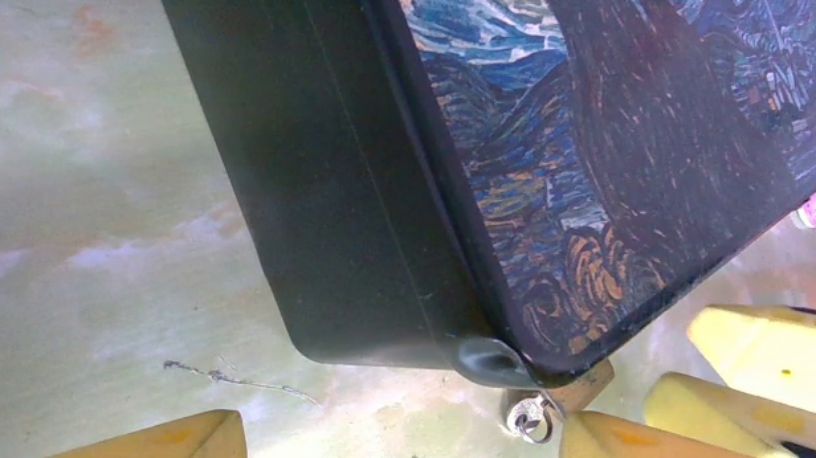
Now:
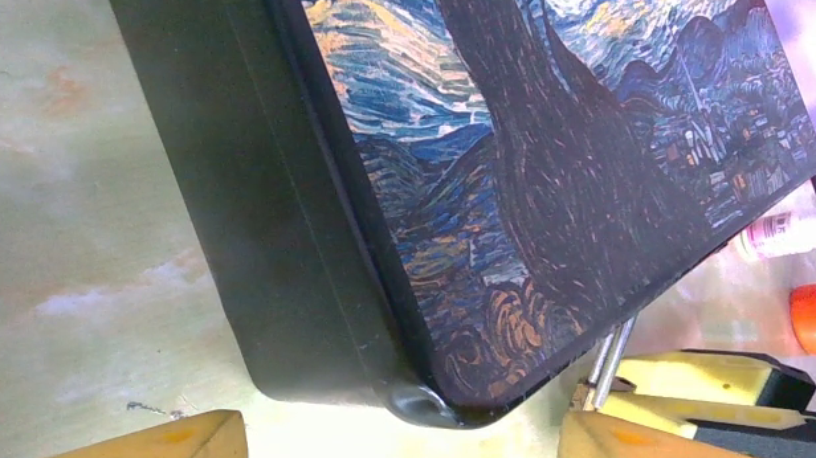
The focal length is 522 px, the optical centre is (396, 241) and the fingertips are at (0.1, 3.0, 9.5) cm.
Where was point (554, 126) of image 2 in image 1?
[631, 58]
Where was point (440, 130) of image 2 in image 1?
[512, 54]
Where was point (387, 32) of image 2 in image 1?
out of view
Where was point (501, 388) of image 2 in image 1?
[582, 344]
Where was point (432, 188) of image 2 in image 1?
[505, 118]
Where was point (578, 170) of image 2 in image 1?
[657, 108]
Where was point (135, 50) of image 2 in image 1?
out of view
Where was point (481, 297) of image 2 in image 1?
[559, 242]
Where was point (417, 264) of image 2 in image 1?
[492, 201]
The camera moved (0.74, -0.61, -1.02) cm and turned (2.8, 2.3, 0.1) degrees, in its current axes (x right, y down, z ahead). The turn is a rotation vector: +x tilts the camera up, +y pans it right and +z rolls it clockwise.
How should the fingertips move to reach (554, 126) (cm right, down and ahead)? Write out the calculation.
Same point in image 1: (631, 58)
Lens distortion: small
Corrected for the turn = (631, 58) rotated by (-2.8, -2.3, -0.1) degrees = (603, 89)
Shift in x = 603 - 554 = 49 px
Pixels from centre = 603 - 396 = 207 px
Depth = (focal length · move right - pixels from centre · move ahead) / shift = (522 · 0.74 - 207 · (-1.02)) / 49 = (386.28 - (-211.14)) / 49 = 597.42 / 49 = 12.2 cm
Right of the camera = (x - centre x) · depth / focal length = (554 - 396) · 12.2 / 522 = 3.7 cm
Down from the camera = (y - centre y) · depth / focal length = (126 - 241) · 12.2 / 522 = -2.7 cm
From the fingertips = (right, down, depth) - fingertips = (3.7, -2.7, 12.2) - (0.1, 3.0, 9.5) = (3.6, -5.7, 2.7) cm
Would the fingertips close on that exact spot? no
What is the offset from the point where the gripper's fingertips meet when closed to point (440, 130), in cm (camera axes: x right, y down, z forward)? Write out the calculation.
Same point in image 1: (512, 54)
Lens distortion: small
Corrected for the turn = (512, 54) rotated by (-2.8, -2.3, -0.1) degrees = (488, 83)
Shift in x = 488 - 440 = 48 px
Pixels from centre = 488 - 396 = 92 px
Depth = (focal length · move right - pixels from centre · move ahead) / shift = (522 · 0.74 - 92 · (-1.02)) / 48 = (386.28 - (-93.84)) / 48 = 480.12 / 48 = 10.0 cm
Right of the camera = (x - centre x) · depth / focal length = (440 - 396) · 10.0 / 522 = 0.8 cm
Down from the camera = (y - centre y) · depth / focal length = (130 - 241) · 10.0 / 522 = -2.1 cm
From the fingertips = (right, down, depth) - fingertips = (0.8, -2.1, 10.0) - (0.1, 3.0, 9.5) = (0.7, -5.1, 0.5) cm
Would the fingertips close on that exact spot? no
